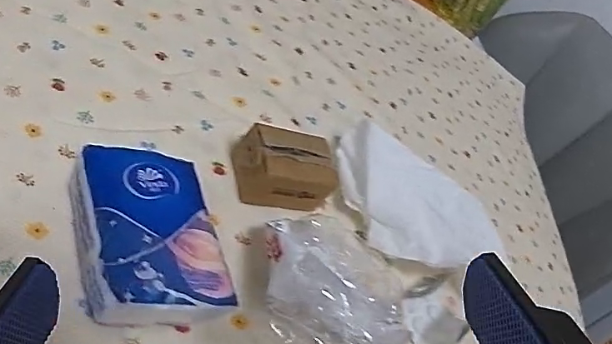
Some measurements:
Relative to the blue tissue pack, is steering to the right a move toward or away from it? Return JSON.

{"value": "away from"}

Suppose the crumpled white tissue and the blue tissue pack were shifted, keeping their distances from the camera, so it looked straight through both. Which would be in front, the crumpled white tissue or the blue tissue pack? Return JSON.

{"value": "the blue tissue pack"}

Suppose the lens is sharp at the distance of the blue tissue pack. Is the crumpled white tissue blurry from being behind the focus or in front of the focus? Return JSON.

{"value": "behind the focus"}

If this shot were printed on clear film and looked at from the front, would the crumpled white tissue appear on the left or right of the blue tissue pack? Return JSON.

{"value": "right"}

